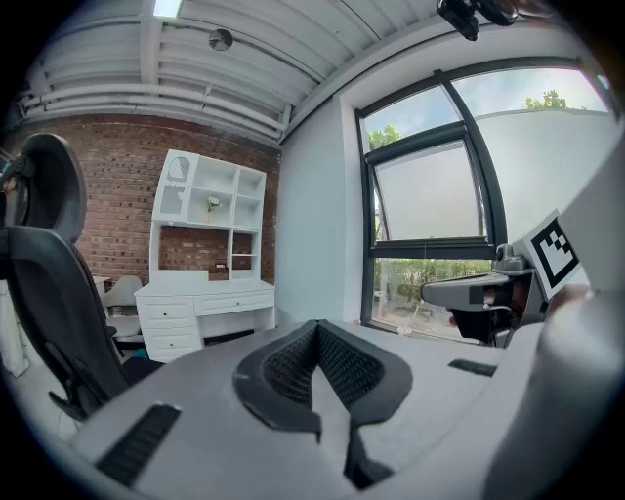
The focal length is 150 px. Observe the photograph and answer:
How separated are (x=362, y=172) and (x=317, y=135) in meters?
0.651

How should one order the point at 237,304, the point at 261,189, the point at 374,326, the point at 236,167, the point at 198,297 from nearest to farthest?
1. the point at 198,297
2. the point at 237,304
3. the point at 374,326
4. the point at 236,167
5. the point at 261,189

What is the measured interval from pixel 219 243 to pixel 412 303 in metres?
1.895

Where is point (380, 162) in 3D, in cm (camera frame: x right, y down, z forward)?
(59.2, -76.4, 114.0)

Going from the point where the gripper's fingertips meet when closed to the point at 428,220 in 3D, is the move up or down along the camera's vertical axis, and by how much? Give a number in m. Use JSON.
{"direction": "up", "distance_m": 0.263}

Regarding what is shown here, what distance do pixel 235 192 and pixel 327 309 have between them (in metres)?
1.344

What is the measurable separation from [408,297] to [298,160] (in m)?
1.759

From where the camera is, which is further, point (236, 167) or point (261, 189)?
point (261, 189)

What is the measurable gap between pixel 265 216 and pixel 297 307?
1.156m

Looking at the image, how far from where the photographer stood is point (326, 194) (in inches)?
46.41

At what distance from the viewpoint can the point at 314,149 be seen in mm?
1330

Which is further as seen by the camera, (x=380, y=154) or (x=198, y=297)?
(x=380, y=154)

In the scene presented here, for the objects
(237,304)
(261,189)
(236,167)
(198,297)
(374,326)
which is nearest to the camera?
(198,297)

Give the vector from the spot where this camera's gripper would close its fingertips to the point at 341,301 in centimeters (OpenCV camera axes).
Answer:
(19.0, 32.6, 90.2)

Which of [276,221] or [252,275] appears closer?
[252,275]

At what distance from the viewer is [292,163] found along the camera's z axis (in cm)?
165.3

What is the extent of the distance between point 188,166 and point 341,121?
1406 mm

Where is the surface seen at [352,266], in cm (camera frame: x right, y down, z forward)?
(27.9, 13.0, 105.1)

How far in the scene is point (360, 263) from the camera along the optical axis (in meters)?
1.133

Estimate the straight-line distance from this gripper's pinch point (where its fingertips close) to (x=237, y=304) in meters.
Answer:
1.072

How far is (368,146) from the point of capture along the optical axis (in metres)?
1.229

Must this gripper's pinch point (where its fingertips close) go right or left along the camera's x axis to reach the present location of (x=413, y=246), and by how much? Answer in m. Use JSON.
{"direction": "right", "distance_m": 0.676}

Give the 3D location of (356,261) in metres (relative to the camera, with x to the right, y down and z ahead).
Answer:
(0.329, 0.098, 1.094)

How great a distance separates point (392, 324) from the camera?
1.070 meters

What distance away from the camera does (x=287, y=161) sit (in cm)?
175.9

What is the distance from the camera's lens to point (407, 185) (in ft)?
3.398

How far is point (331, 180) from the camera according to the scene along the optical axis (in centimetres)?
114.0
